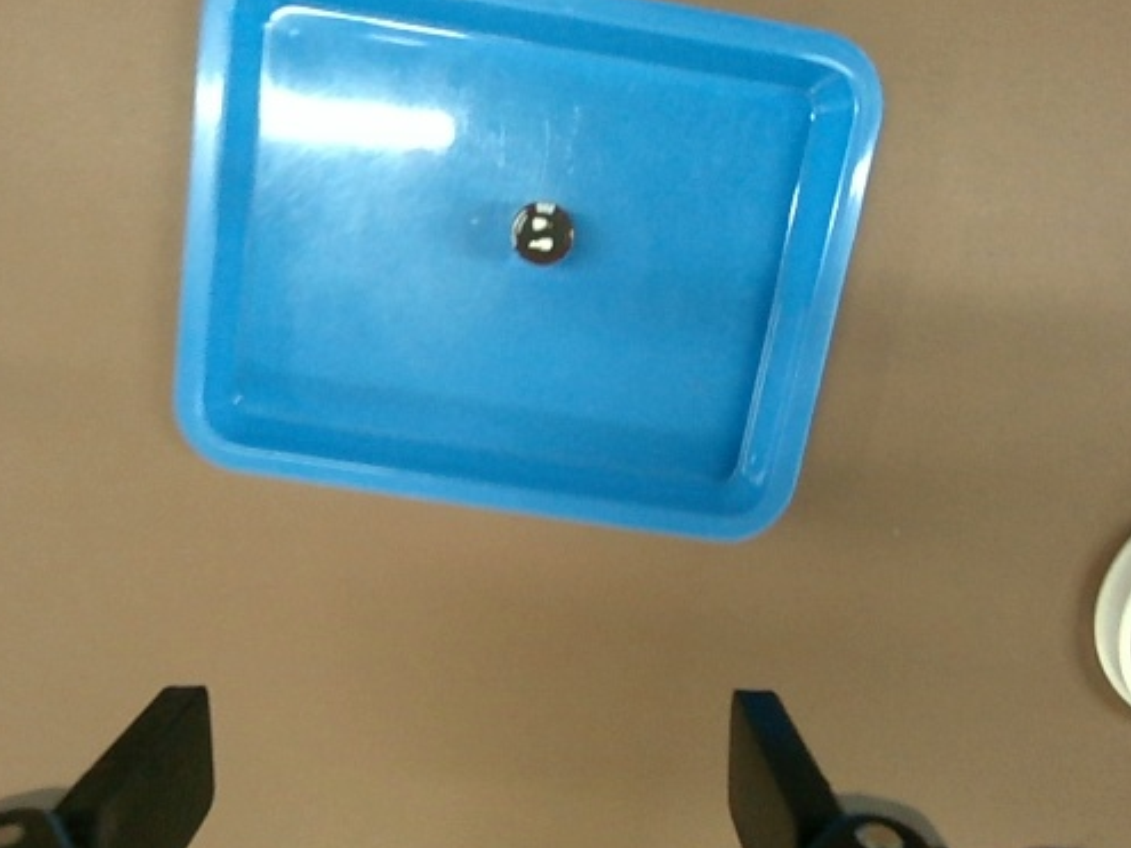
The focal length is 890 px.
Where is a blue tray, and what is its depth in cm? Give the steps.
Pixel: (378, 339)
Opposite edges: (191, 193), (836, 296)
Apparent size = √((836 − 191)² + (296 − 193)²) = 653 px
Real size ≈ 33.3 cm
Distance = focal length × real size / apparent size = 890 × 33.3 / 653 = 45.4 cm
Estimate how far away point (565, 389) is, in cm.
49.4
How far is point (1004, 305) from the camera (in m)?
0.489
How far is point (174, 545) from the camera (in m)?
0.510
